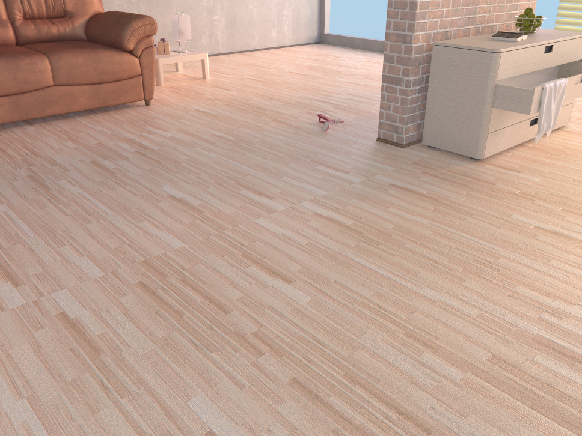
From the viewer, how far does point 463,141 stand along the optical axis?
9.89 ft

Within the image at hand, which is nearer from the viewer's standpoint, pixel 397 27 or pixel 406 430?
pixel 406 430

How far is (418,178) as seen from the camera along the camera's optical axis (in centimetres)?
275

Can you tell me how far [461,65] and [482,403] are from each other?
6.78 ft

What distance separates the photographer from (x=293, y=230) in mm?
2212

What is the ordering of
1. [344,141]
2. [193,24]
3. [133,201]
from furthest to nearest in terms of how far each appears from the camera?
1. [193,24]
2. [344,141]
3. [133,201]

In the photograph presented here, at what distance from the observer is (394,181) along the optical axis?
2.72 m

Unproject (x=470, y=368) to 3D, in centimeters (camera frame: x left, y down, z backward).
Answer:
(-49, 41, -146)

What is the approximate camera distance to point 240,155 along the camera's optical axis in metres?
3.07

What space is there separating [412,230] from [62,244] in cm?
141

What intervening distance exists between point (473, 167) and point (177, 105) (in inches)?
91.1

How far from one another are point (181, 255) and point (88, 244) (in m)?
0.39

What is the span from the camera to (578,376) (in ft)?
4.70

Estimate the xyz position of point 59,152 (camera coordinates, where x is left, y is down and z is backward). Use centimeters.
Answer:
(134, -38, -310)

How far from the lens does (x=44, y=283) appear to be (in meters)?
1.85

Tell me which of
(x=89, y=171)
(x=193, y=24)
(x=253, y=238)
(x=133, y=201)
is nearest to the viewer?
(x=253, y=238)

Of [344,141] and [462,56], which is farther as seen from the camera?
[344,141]

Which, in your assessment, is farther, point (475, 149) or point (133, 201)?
point (475, 149)

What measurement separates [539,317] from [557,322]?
0.05m

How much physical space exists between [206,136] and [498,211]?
186 centimetres

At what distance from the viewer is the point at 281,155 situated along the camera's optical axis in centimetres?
308

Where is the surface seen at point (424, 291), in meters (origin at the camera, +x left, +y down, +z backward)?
(-0.45, 0.25, -1.81)

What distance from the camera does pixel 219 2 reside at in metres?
6.17
